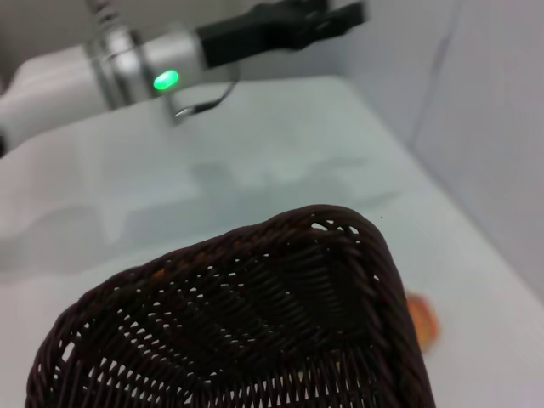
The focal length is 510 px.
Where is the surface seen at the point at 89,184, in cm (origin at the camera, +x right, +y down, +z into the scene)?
(-24.8, -2.7, 68.3)

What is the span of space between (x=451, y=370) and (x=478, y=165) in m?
0.25

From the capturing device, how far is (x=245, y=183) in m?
0.69

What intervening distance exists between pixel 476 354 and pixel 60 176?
54.4 cm

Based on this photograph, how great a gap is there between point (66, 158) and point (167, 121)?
155 mm

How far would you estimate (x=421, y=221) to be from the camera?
62.5cm

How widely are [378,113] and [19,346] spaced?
0.58 meters

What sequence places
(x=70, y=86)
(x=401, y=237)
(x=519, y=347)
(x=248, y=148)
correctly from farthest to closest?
(x=248, y=148) > (x=401, y=237) > (x=519, y=347) > (x=70, y=86)

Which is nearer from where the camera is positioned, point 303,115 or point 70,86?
point 70,86

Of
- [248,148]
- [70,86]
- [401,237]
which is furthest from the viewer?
[248,148]

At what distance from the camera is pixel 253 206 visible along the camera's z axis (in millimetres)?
655

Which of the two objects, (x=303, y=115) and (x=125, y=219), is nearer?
(x=125, y=219)

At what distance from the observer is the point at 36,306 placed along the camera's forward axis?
558 mm

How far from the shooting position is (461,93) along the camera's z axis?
1.990ft

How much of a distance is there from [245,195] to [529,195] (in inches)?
12.99

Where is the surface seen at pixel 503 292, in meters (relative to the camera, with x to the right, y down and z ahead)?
(0.237, 0.092, 0.546)

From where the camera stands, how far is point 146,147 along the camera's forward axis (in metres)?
0.73

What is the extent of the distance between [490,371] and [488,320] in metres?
0.06

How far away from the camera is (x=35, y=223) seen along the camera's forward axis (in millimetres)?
641

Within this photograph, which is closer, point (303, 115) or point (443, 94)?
point (443, 94)

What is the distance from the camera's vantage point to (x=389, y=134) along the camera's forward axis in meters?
0.77

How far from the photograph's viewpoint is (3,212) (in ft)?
2.14

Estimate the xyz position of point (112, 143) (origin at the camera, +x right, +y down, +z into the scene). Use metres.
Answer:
(-0.235, -0.088, 0.737)
